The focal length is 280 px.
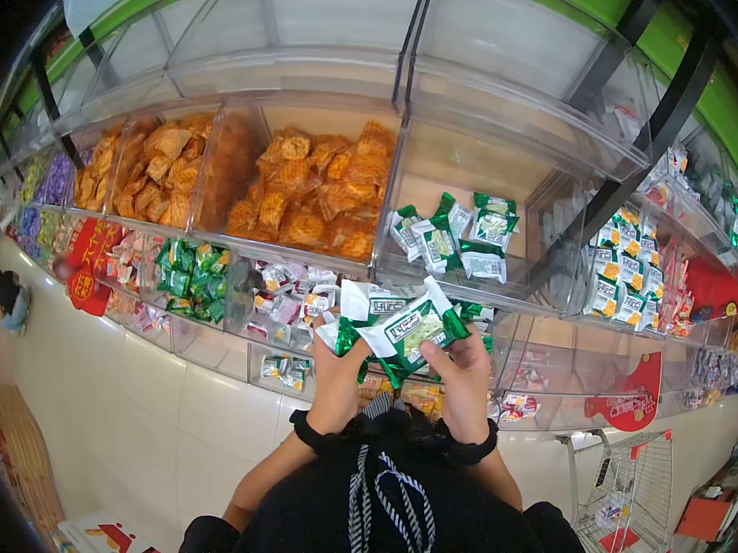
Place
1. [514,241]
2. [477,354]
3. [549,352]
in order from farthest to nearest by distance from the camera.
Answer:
[549,352], [514,241], [477,354]

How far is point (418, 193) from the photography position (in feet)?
1.811

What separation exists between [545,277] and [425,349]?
0.371m

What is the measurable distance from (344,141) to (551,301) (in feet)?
1.605

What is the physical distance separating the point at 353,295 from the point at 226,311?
15.67 inches

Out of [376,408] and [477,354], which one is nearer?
[477,354]

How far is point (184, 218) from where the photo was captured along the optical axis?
404 mm

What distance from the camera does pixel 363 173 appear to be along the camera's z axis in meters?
0.451

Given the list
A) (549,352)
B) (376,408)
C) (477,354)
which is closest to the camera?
(477,354)

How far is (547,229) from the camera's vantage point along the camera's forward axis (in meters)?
0.499

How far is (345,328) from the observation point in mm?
290

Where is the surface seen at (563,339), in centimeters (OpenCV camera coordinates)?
(56.6, 18.4, 67.2)

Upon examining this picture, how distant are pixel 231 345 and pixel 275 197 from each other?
681mm

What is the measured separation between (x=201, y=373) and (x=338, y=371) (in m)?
1.314

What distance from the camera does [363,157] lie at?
471 mm

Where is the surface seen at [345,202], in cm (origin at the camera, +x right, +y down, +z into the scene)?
(-4.0, -12.5, 47.0)

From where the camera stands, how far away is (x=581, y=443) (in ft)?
3.594

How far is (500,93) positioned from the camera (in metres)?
0.198

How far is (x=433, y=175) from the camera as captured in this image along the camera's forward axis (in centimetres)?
55.5

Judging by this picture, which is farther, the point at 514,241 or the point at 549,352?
the point at 549,352

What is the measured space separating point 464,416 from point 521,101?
31.3 cm

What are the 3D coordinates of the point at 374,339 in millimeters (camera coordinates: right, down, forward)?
(5, 59, 264)
